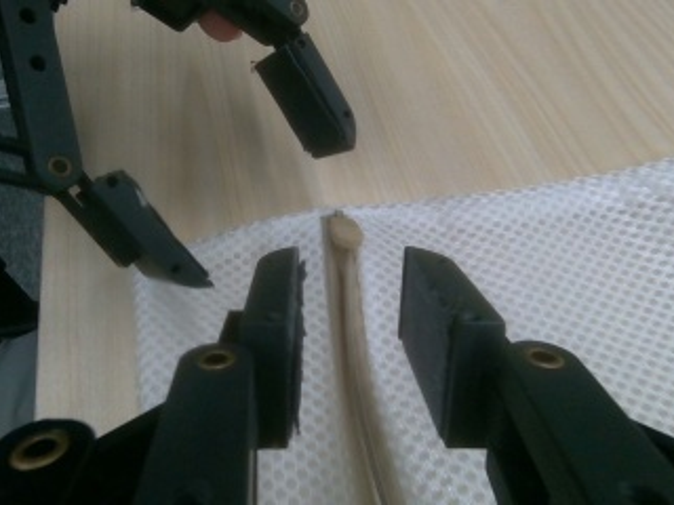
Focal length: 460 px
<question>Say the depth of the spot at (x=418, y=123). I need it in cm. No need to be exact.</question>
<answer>20 cm.</answer>
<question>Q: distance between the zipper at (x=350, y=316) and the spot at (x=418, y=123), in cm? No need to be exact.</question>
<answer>10 cm.</answer>
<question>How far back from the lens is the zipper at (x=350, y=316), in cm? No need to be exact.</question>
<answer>16 cm.</answer>
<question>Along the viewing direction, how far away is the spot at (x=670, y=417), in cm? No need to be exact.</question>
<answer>15 cm.</answer>
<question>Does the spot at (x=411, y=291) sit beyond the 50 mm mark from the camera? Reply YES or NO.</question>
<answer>YES.</answer>
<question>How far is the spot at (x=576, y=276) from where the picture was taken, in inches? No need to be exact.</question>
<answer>7 in.</answer>
